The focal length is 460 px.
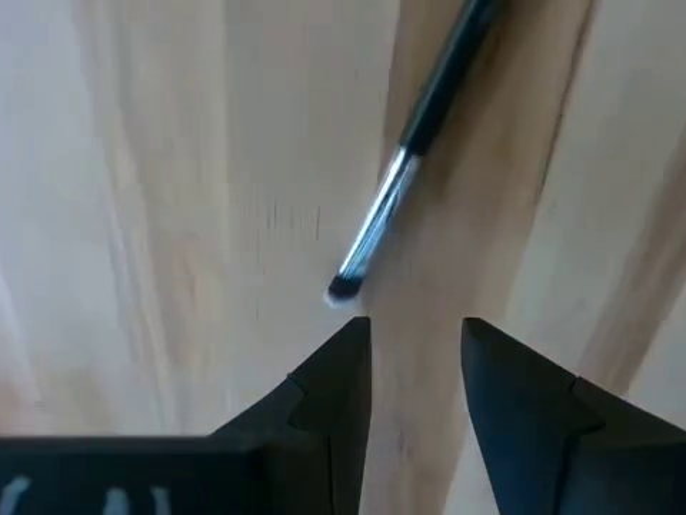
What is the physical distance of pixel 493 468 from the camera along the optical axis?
3.26 inches

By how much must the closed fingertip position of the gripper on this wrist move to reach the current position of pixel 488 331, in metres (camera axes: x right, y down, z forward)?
(0.011, -0.005, -0.013)

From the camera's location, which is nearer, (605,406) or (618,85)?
(605,406)

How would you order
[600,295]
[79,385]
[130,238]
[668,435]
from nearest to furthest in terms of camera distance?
[668,435]
[600,295]
[130,238]
[79,385]

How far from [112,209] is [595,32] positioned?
14.3 centimetres

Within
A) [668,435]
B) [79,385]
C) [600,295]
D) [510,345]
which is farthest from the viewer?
[79,385]

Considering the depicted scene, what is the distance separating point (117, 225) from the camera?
15.3 cm

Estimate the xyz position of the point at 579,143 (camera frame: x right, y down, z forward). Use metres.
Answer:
(0.058, -0.028, 0.108)

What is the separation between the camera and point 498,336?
0.09 meters

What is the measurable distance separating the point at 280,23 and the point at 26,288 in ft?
0.44

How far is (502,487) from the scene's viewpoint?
7.9 cm

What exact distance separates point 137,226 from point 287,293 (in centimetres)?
5.2

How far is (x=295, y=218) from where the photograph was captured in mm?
137

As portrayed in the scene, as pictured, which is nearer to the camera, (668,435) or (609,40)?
(668,435)

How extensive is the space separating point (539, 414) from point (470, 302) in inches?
2.79

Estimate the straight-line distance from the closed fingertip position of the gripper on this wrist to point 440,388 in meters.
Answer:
0.05

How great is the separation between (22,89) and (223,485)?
14.8cm

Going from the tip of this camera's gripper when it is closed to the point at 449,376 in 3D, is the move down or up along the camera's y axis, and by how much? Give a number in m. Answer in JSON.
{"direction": "down", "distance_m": 0.019}

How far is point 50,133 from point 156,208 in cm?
3.7

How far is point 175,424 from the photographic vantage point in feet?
0.62

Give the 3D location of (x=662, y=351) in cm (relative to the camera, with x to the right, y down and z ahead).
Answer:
(9.3, 2.7, 12.6)

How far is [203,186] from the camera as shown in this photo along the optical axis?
0.457ft

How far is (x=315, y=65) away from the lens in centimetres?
11.6

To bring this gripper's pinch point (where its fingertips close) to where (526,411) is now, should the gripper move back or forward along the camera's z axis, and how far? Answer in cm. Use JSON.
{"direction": "back", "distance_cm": 3.9}

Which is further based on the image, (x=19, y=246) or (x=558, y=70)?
(x=19, y=246)

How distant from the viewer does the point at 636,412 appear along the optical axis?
0.199ft

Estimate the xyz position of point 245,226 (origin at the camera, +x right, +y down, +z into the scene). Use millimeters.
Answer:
(-29, -9, 142)
